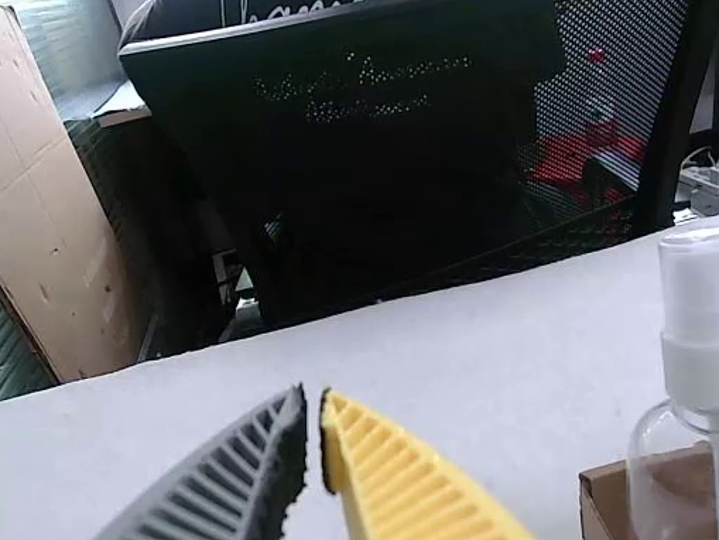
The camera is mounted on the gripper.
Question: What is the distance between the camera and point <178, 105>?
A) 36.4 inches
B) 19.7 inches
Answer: B

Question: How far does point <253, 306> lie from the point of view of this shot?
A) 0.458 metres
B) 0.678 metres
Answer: B

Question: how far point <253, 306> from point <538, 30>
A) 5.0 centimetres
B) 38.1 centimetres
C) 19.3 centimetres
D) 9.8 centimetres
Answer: B

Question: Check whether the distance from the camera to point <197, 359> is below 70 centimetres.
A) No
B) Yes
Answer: B

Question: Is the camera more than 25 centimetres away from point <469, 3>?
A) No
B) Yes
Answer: B

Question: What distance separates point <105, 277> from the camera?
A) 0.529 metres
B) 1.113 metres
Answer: B

